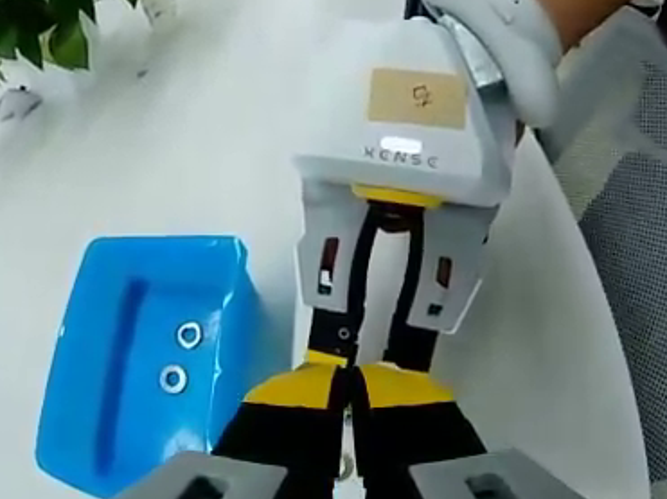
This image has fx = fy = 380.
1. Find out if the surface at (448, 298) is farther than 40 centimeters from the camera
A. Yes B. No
B
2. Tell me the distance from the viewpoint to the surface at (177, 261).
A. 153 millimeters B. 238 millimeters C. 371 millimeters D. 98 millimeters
B
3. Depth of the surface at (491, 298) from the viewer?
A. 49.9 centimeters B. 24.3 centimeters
B
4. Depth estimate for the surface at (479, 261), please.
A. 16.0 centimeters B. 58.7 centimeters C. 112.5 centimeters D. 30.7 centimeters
A
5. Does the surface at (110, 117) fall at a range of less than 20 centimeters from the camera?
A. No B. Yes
A
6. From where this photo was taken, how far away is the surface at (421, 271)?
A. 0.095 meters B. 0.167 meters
B
